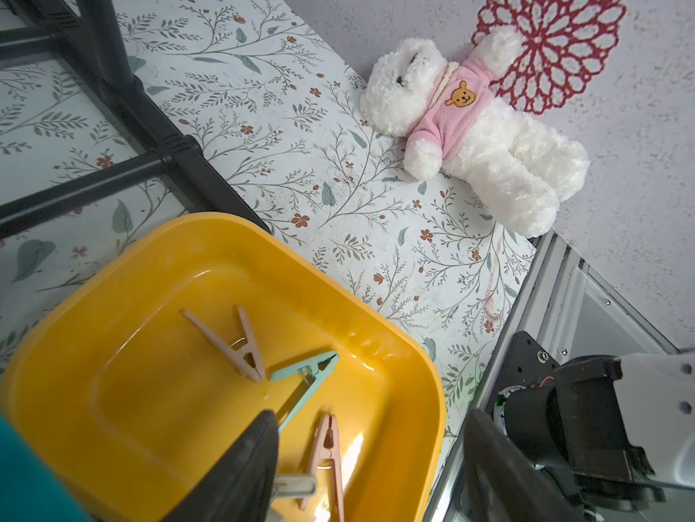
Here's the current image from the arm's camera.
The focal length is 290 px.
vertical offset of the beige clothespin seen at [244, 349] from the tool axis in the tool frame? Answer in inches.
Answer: down 3.2
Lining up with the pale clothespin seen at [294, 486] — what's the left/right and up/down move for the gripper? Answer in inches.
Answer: left 2.3, then down 5.6
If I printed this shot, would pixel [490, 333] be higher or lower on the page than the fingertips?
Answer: higher
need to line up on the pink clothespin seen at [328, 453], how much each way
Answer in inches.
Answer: left 1.4, then down 5.7
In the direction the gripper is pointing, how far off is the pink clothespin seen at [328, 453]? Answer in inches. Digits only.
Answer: 3.1
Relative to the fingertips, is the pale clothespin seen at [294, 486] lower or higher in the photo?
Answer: lower
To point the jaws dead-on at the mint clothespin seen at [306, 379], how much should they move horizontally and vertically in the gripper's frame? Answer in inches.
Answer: left 2.3, then down 4.3
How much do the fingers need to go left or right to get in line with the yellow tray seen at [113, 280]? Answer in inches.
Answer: left 6.6
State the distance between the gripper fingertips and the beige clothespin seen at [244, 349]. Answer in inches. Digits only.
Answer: 7.0
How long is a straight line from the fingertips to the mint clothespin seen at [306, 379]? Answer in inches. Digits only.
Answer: 6.7
